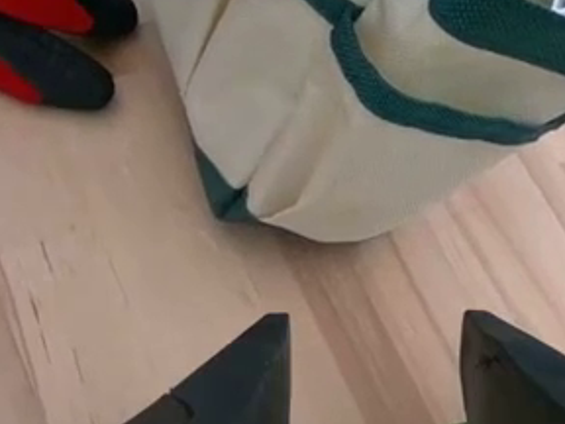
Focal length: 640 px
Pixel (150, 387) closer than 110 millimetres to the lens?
No.
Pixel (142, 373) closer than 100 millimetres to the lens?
No.
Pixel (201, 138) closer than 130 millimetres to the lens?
No.
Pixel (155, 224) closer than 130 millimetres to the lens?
No.
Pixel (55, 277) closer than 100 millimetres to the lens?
No.
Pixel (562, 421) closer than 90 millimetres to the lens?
Yes.
